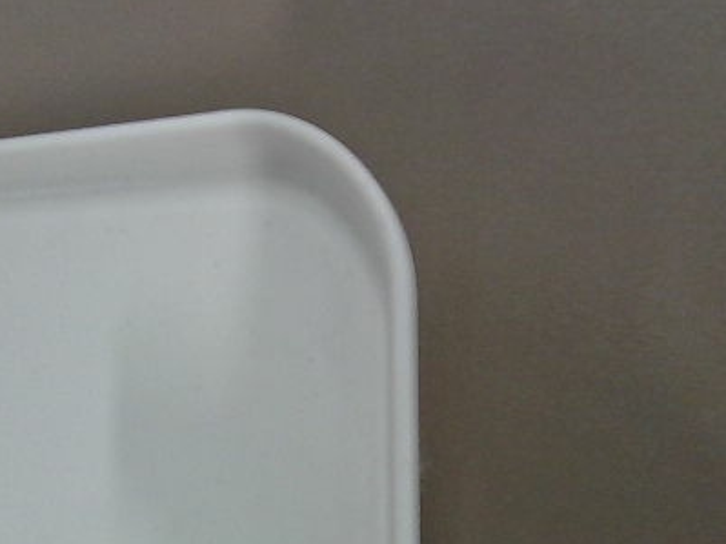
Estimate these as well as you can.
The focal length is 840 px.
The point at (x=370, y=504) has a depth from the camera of 7 in.
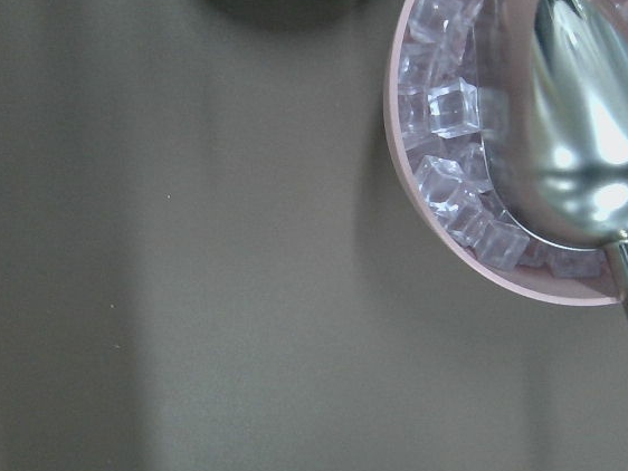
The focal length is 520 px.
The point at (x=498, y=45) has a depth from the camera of 10 in.
